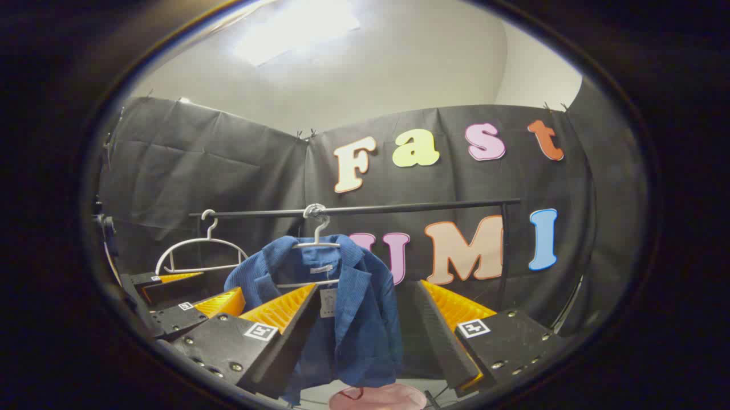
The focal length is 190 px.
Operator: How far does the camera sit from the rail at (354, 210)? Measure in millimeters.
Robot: about 387 mm
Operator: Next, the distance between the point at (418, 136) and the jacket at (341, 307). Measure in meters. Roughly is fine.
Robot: about 0.92 m
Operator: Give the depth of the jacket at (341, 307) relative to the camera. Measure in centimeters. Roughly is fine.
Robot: about 35 cm
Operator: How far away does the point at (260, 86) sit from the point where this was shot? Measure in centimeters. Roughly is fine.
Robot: about 117 cm
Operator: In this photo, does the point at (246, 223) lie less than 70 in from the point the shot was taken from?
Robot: yes
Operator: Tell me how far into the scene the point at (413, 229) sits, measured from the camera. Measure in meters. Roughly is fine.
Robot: about 0.76 m
